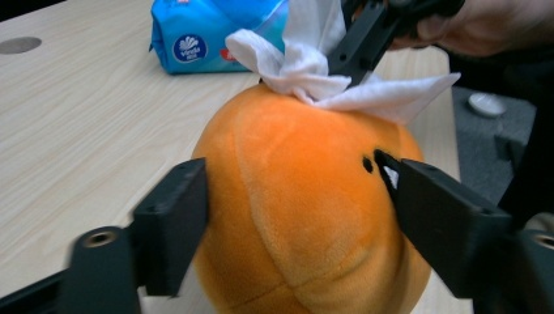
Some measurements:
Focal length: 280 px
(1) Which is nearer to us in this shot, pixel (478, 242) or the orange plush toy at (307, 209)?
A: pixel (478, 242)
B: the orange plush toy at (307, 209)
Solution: A
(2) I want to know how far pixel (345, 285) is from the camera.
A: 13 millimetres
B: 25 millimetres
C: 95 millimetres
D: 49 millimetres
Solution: C
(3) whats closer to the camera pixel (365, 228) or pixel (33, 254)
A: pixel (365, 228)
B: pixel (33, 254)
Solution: A
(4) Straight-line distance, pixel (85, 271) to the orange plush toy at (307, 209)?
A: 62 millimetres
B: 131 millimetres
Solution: A
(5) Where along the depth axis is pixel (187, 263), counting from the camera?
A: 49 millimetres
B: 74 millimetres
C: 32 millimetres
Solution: B
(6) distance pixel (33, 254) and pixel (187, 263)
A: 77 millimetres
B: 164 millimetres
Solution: B
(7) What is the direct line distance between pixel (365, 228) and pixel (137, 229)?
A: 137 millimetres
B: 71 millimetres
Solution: B
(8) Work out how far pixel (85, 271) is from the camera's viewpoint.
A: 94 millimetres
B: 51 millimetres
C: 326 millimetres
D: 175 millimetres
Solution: B
